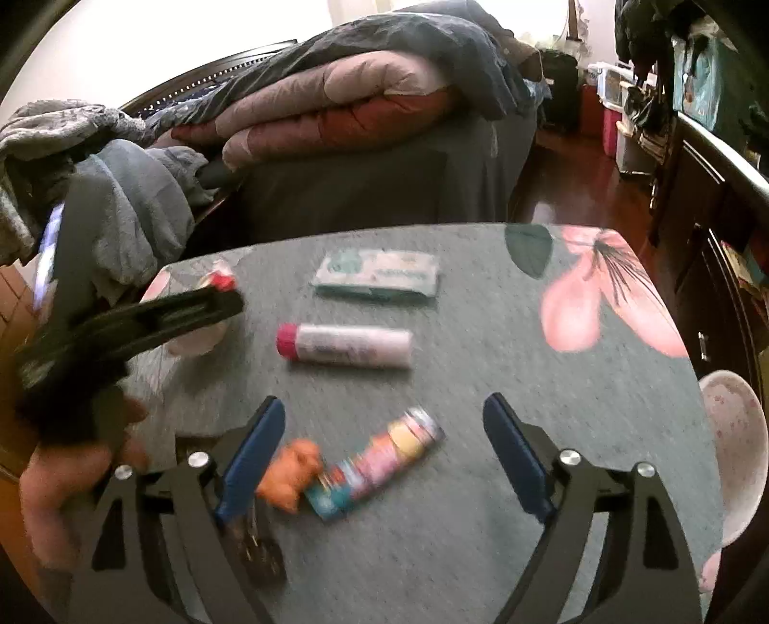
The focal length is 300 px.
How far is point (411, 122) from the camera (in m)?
0.362
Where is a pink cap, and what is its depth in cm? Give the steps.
Position in the image: (287, 341)
Opposite edges: (286, 323), (286, 358)
Apparent size = 358 − 323 = 35 px
Physical size ≈ 2.3 cm
Depth = focal length × physical size ÷ apparent size = 300 × 2.3 ÷ 35 = 19.7 cm
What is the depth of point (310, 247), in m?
0.276
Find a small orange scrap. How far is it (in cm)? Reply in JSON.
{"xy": [291, 472], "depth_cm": 12.4}
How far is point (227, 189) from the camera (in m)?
0.653
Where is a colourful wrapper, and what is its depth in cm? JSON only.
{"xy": [379, 463], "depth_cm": 13.4}
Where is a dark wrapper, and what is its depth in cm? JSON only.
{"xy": [262, 551], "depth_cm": 10.3}
